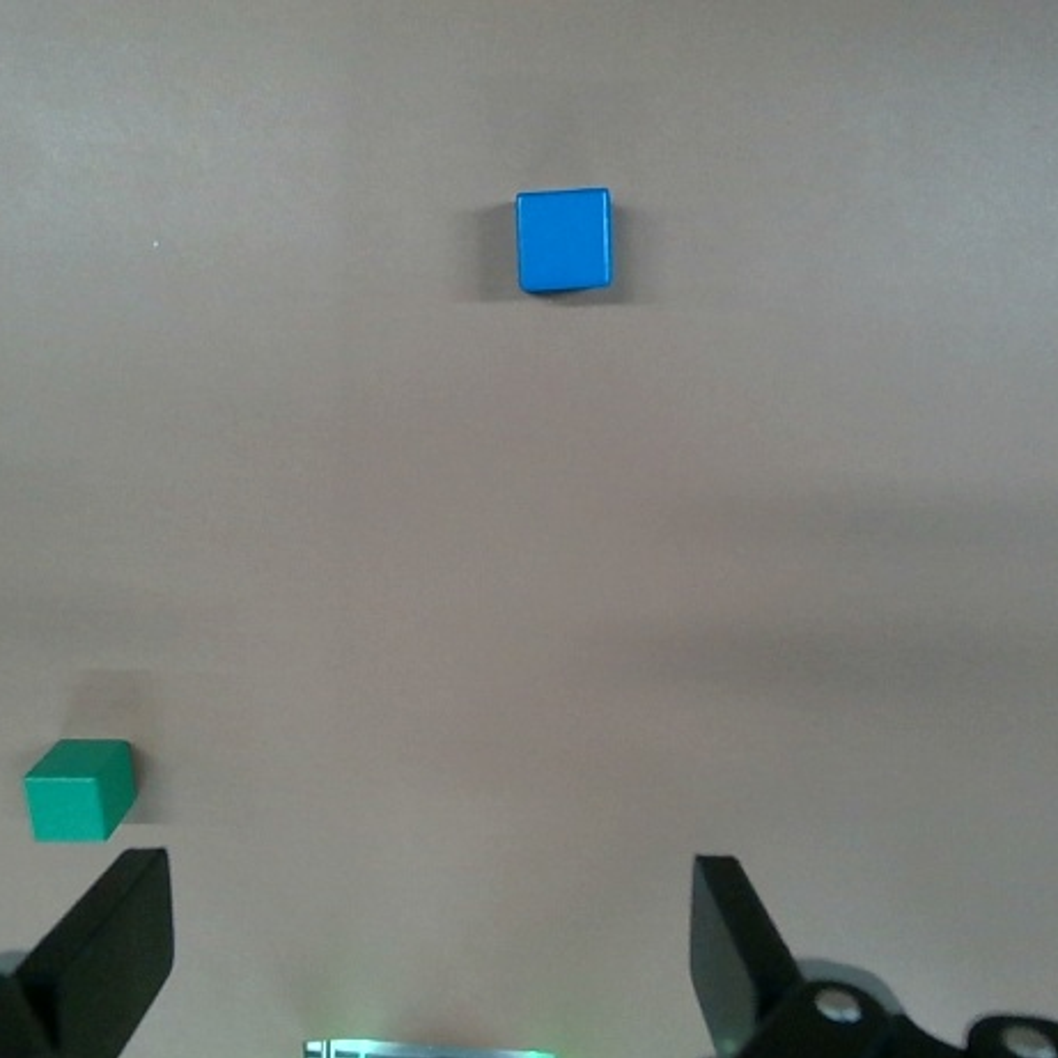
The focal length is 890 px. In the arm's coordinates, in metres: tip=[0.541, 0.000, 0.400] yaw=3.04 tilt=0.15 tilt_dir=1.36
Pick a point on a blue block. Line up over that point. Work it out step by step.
Blue block: pixel (563, 223)
Spot straight below the gripper: (485, 480)
Gap right in the image ≈ 0.043 m
Gap up in the image ≈ 0.146 m
Image right, in the arm's axes = (cos(yaw), sin(yaw)) = (cos(3.04), sin(3.04)) = (-0.995, 0.101)
Image up, in the arm's axes = (-sin(yaw), cos(yaw)) = (-0.101, -0.995)
Move = gap right × image right + gap up × image up = 0.043 × (-0.995, 0.101) + 0.146 × (-0.101, -0.995) = (-0.058, -0.141) m
New position = tip + move = (0.541, 0.000) + (-0.058, -0.141) = (0.483, -0.141) m
Length of the move = √((-0.058)² + (-0.141)²) = 0.152 m
Lined up before the move (within 0.02 m)? 0.152 ≥ 0.02, so no
